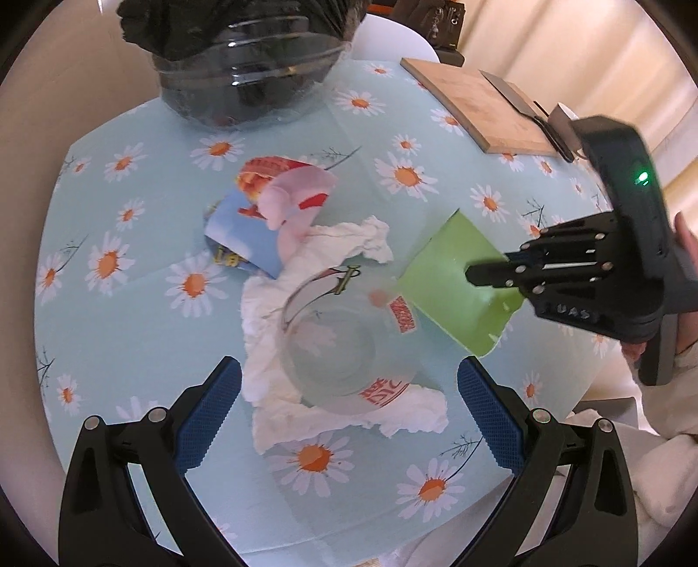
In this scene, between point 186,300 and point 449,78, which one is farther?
point 449,78

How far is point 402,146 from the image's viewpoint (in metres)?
0.27

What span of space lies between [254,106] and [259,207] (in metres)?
0.12

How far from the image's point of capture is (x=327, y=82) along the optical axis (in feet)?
0.98

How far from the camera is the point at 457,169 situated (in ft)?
0.90

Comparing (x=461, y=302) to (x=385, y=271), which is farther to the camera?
(x=385, y=271)

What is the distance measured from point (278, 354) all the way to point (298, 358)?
0.02 metres

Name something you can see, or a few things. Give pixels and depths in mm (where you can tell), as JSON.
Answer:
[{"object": "clear plastic cup", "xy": [345, 349]}, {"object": "daisy-print cloth", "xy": [131, 305], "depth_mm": 165}, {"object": "black bag", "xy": [244, 57]}, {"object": "colourful snack wrapper", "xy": [270, 208], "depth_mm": 180}, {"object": "wooden cutting board", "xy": [476, 109], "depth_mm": 316}]

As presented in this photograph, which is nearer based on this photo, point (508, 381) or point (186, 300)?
point (186, 300)

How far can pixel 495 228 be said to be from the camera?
0.25 metres

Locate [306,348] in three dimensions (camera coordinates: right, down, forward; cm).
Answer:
(-2.9, 4.5, 18.2)

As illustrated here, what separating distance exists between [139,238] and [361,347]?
0.700ft

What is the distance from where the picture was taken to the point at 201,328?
0.17 metres

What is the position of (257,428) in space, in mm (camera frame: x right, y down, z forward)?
(-62, 98, 156)

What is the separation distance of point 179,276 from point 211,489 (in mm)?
166

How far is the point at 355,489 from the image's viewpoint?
151 mm

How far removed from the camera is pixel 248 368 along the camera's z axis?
161 millimetres

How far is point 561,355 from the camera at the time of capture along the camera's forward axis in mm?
217
